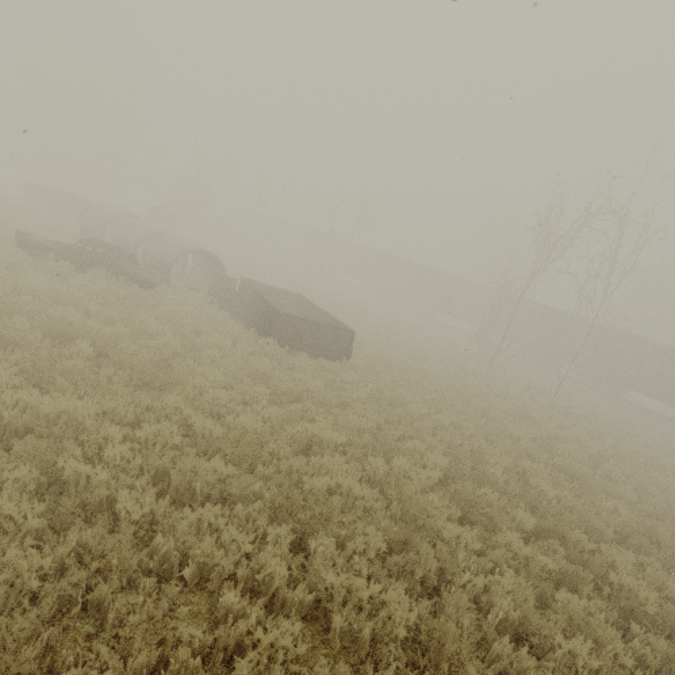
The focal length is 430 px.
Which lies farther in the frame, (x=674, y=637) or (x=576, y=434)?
(x=576, y=434)

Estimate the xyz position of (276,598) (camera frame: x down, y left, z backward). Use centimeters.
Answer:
(283, 64, -462)

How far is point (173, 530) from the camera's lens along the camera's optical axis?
202 inches

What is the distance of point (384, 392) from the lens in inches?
487

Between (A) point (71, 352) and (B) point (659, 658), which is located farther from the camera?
(A) point (71, 352)

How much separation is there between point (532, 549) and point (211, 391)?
6663mm

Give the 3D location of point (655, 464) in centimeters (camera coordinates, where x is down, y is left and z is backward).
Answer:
(462, -1150, -1455)

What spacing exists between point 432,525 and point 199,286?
16318mm

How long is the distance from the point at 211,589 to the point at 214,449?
10.0 ft

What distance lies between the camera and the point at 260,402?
381 inches

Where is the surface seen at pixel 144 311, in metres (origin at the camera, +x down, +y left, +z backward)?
(-0.66, 5.23, -12.38)

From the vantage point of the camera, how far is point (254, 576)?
4878 mm

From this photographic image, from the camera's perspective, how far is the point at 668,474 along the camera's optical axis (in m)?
14.7

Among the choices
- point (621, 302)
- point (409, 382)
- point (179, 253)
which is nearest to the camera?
point (409, 382)

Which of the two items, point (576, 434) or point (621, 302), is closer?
point (576, 434)

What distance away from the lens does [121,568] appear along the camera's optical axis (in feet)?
13.5

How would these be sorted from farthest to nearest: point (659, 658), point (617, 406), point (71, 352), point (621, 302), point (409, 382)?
point (621, 302) > point (617, 406) > point (409, 382) > point (71, 352) > point (659, 658)

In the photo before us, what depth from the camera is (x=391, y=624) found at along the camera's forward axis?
442 cm

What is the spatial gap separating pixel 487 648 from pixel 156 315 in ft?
35.3

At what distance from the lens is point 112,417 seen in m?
7.14

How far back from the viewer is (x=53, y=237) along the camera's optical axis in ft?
63.6

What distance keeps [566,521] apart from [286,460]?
5.53 m
